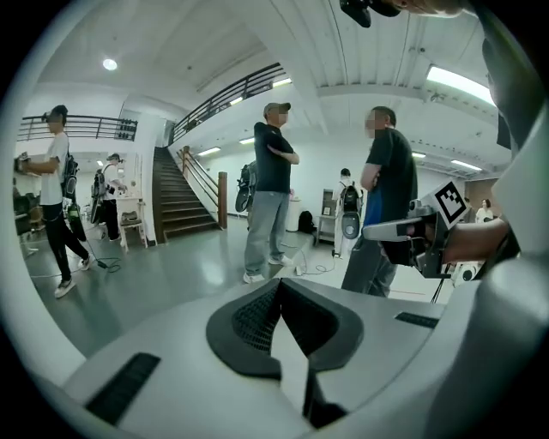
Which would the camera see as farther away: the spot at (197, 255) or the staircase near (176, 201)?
staircase near (176, 201)

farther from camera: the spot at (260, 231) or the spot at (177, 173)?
spot at (177, 173)

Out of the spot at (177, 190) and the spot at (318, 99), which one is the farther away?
spot at (177, 190)

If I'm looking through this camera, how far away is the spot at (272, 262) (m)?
1.51

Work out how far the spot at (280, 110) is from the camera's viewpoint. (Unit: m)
0.97

